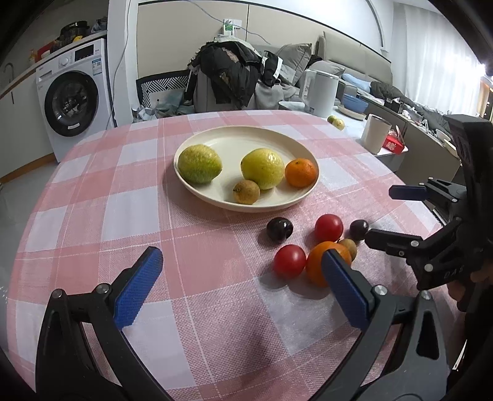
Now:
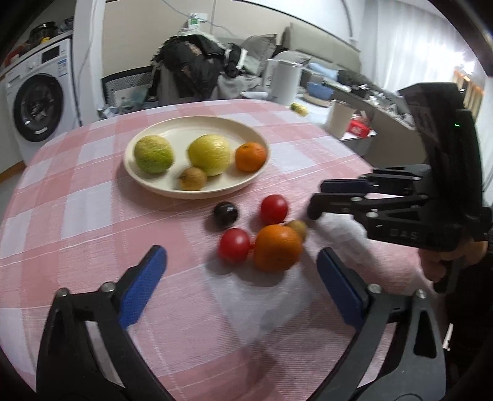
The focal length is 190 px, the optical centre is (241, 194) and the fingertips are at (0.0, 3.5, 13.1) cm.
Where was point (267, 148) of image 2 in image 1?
[317, 164]
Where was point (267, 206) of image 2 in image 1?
[323, 224]
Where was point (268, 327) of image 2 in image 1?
[314, 338]
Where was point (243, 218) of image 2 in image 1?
[296, 234]
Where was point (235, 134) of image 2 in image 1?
[283, 147]
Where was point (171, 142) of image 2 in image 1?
[219, 151]
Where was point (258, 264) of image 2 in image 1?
[311, 279]
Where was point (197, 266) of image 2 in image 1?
[251, 279]
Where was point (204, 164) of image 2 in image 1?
[259, 178]
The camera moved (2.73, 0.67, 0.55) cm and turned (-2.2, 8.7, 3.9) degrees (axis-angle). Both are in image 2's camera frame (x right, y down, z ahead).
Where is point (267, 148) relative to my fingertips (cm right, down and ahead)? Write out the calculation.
Match in image 1: (317, 164)
Lens distortion: too large to triangulate
Estimated depth ≈ 25.8 cm
Right of the camera ≈ 3.6 cm
Down from the camera ≈ -6.5 cm
Offset = (right, down, depth) - fingertips = (3.6, -6.5, 25.8) - (0.0, 3.5, 13.1) = (3.6, -10.0, 12.7) cm
Would closing now pinch that exact spot? no
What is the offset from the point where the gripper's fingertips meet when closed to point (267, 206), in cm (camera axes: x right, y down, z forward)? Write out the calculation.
Match in image 1: (323, 224)
Lens distortion: too large to triangulate
Estimated depth ≈ 18.0 cm
Right of the camera = (x - centre x) × depth / focal length = (267 - 241) × 18.0 / 190 = 2.5 cm
Down from the camera = (y - centre y) × depth / focal length = (206 - 194) × 18.0 / 190 = 1.1 cm
Offset = (right, down, depth) - fingertips = (2.5, 1.1, 18.0) - (0.0, 3.5, 13.1) = (2.5, -2.4, 4.9) cm
Would closing now pinch that exact spot? no
